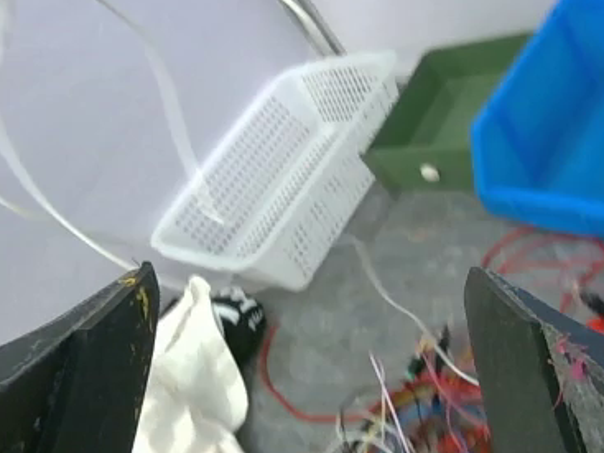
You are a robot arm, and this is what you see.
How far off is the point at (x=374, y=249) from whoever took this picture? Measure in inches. Approximately 29.3 in.
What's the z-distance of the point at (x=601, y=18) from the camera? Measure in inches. Approximately 25.0 in.
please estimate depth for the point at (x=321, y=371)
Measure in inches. Approximately 26.4 in.
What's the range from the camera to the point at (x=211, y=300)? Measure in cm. Approximately 75.6 cm.
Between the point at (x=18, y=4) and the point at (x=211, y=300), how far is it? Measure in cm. Approximately 41.4 cm.
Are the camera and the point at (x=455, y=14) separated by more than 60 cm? Yes.
